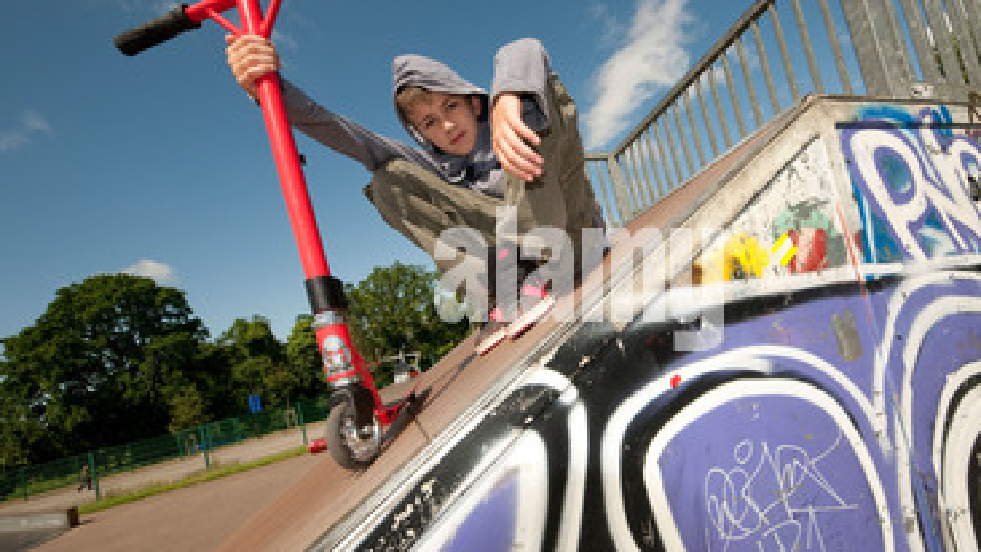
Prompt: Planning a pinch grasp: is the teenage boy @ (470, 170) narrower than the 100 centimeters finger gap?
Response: Yes.

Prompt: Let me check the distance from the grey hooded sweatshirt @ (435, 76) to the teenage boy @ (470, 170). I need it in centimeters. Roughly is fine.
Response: 18 centimeters.

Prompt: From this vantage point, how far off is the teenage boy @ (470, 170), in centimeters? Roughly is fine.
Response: 126 centimeters.

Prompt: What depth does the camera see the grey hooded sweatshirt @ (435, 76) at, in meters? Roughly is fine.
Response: 1.19 meters.

